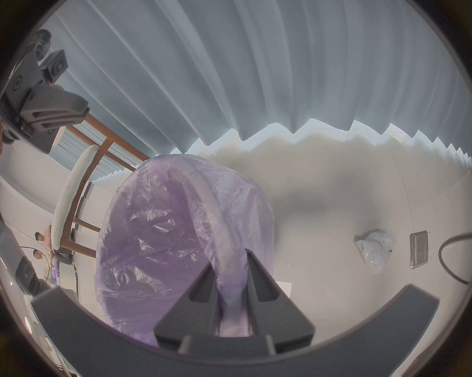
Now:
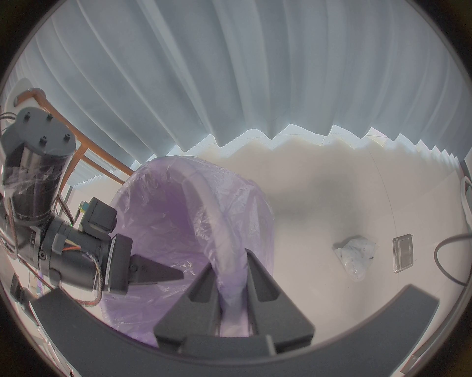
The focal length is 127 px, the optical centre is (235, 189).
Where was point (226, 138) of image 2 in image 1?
[249, 132]
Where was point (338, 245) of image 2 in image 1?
[359, 237]
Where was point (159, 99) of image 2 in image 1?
[184, 94]
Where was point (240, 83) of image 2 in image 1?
[263, 78]
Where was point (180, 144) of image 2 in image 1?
[203, 139]
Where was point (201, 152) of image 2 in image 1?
[224, 146]
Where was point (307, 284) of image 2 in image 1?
[327, 276]
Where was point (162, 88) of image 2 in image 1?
[186, 83]
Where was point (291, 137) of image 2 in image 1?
[313, 131]
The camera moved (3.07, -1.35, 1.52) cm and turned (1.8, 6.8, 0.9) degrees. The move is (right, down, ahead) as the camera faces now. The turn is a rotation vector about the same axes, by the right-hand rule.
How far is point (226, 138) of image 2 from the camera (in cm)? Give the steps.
Same point in image 1: (249, 132)
Lens distortion: small
Without the rotation = (249, 132) rotated by (-1.8, -6.8, -0.9) degrees = (233, 137)
Shift in x = 233 − 226 = 7 px, too small to triangulate
Estimated depth ≈ 51.8 cm
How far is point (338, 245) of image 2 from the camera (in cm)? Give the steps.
Same point in image 1: (359, 237)
Lens distortion: too large to triangulate
Estimated depth ≈ 28.6 cm
